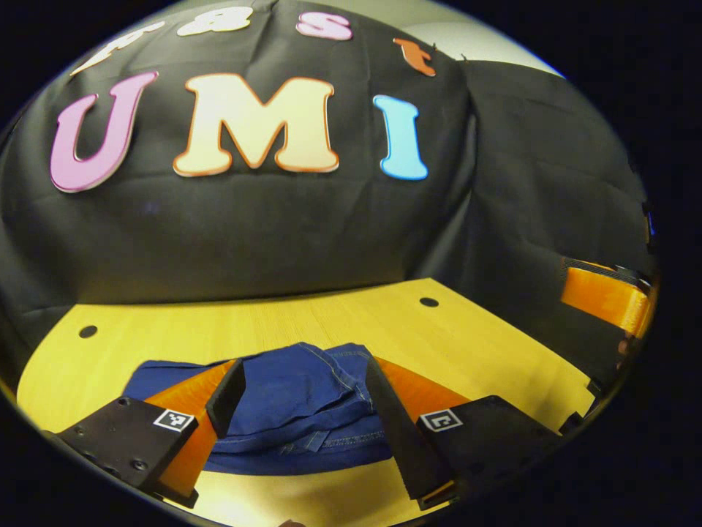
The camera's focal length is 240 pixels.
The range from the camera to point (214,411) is 7.0 cm.
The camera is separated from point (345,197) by 51.2 cm.
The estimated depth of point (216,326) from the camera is 40.9 cm.
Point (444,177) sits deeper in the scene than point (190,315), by 19.1 cm.
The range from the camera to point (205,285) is 44.7 cm.
